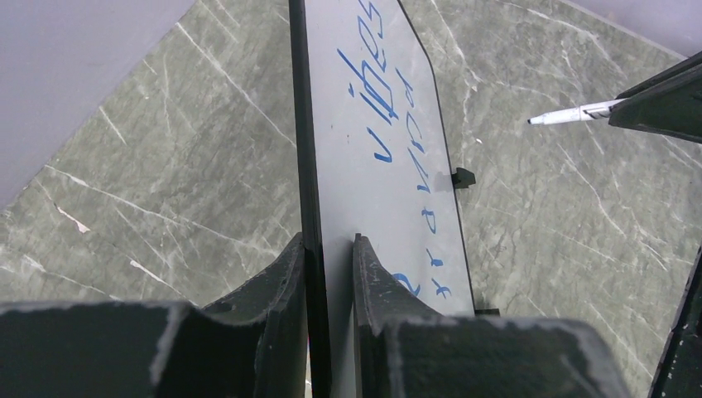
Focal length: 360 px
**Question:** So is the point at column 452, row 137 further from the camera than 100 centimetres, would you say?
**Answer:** No

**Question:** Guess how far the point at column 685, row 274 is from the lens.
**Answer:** 40.4 centimetres, roughly.

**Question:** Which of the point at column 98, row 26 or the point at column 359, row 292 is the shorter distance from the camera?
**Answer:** The nearer one is the point at column 359, row 292.

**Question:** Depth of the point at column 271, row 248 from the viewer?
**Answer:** It's roughly 40.1 centimetres from the lens.

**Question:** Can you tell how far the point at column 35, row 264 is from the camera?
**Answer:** Roughly 39.0 centimetres.

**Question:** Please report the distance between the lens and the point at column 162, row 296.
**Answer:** Around 38.4 centimetres.

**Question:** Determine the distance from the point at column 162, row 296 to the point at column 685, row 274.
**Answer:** Close to 58.6 centimetres.

